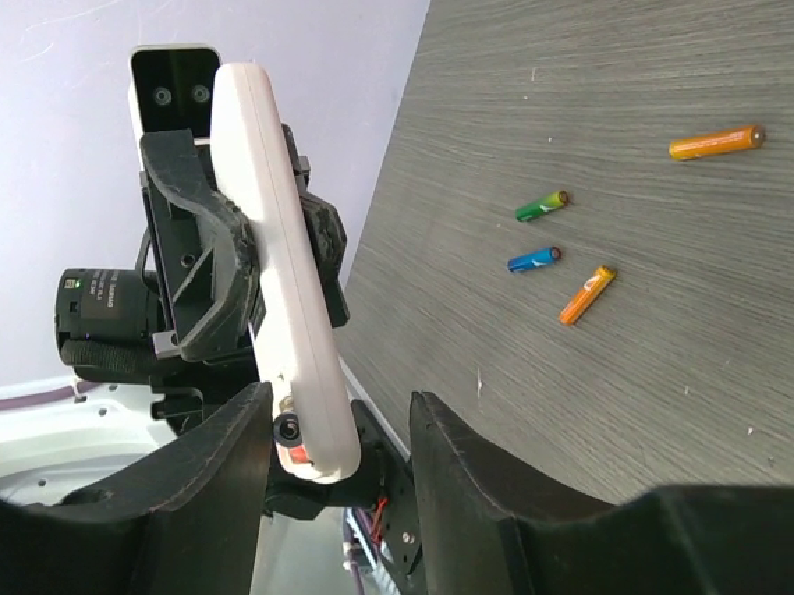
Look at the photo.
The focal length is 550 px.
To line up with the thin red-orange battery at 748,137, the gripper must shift right.
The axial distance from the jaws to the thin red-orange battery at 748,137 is 15cm.
